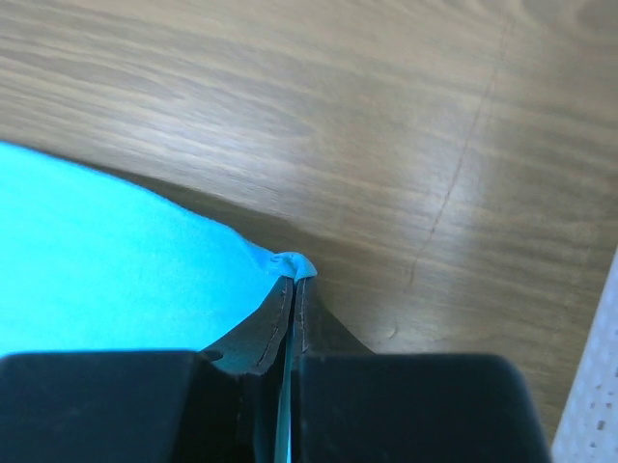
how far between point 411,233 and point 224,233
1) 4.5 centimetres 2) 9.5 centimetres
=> 2) 9.5 centimetres
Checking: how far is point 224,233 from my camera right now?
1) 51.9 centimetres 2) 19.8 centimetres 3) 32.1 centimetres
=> 2) 19.8 centimetres
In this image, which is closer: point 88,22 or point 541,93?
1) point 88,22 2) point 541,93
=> 2) point 541,93
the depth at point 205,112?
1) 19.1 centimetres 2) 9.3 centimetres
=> 1) 19.1 centimetres
